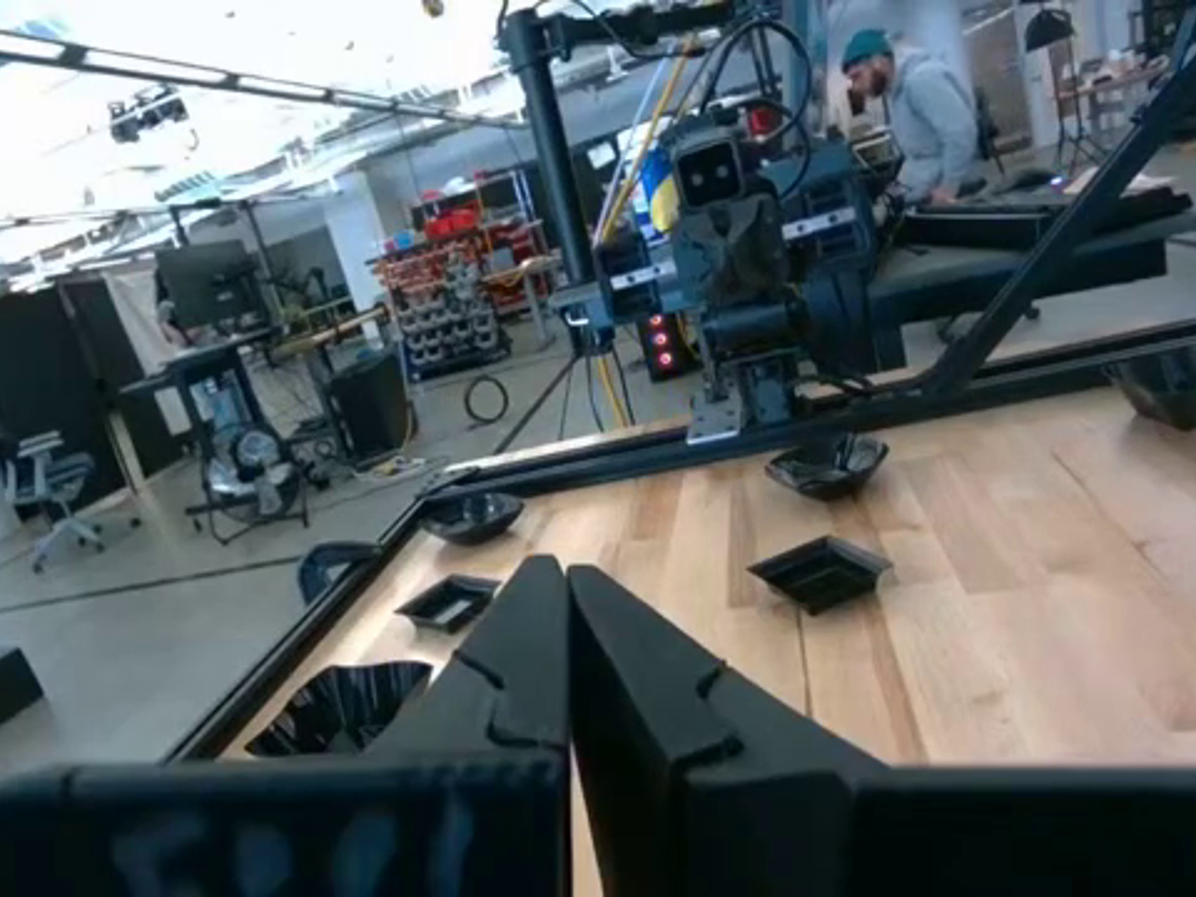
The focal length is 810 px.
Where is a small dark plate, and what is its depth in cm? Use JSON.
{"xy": [452, 601], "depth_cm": 55.3}
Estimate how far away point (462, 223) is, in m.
4.816
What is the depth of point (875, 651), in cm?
35.7
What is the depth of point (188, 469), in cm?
522.7
